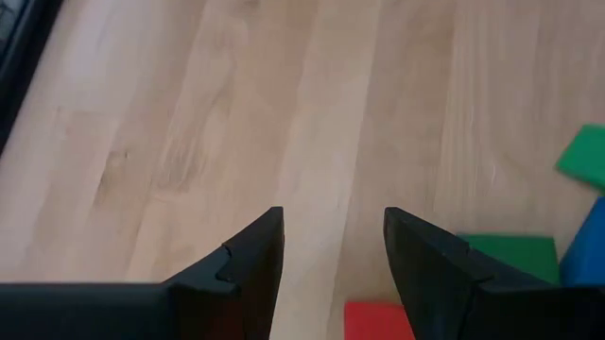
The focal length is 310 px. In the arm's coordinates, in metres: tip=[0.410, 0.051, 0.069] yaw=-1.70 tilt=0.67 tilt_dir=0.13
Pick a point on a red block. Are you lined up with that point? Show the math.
Red block: pixel (376, 321)
Going straight down, the gripper lands at: (348, 242)
Offset right in the picture ≈ 0.013 m
Offset up in the picture ≈ -0.042 m
Picture right, in the arm's axes = (cos(yaw), sin(yaw)) = (cos(-1.70), sin(-1.70)) = (-0.129, -0.992)
Picture up, in the arm's axes = (-sin(yaw), cos(yaw)) = (0.992, -0.129)
Move = offset right * picture right + offset up * picture up = 0.013 * (-0.129, -0.992) + (-0.042) * (0.992, -0.129) = (-0.043, -0.007) m
New position = tip + move = (0.410, 0.051) + (-0.043, -0.007) = (0.367, 0.044) m
Distance to move = sqrt((-0.043)^2 + (-0.007)^2) = 0.044 m
Lined up (within 0.02 m)? 0.044 >= 0.02, so no
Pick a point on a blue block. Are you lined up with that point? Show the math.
Blue block: pixel (582, 263)
Going straight down, the gripper lands at: (348, 242)
Offset right in the picture ≈ 0.106 m
Offset up in the picture ≈ -0.014 m
Picture right, in the arm's axes = (cos(yaw), sin(yaw)) = (cos(-1.70), sin(-1.70)) = (-0.129, -0.992)
Picture up, in the arm's axes = (-sin(yaw), cos(yaw)) = (0.992, -0.129)
Move = offset right * picture right + offset up * picture up = 0.106 * (-0.129, -0.992) + (-0.014) * (0.992, -0.129) = (-0.028, -0.103) m
New position = tip + move = (0.410, 0.051) + (-0.028, -0.103) = (0.382, -0.052) m
Distance to move = sqrt((-0.028)^2 + (-0.103)^2) = 0.107 m
Lined up (within 0.02 m)? 0.107 >= 0.02, so no
